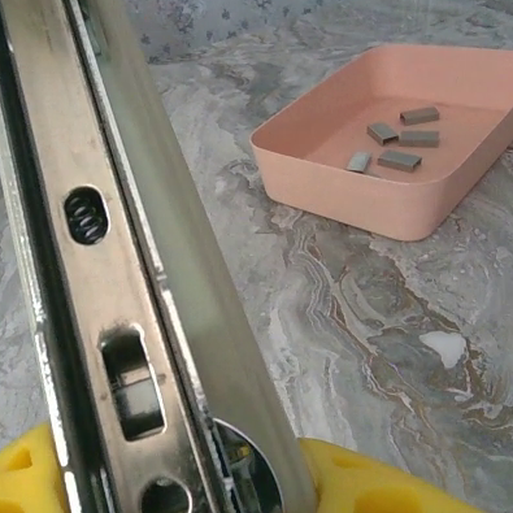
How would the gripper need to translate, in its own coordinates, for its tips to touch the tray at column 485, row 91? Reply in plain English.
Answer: 220 mm to the right, 40 mm up and 324 mm forward, gripper frame.
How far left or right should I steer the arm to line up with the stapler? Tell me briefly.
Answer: About 4 mm to the left, I think.
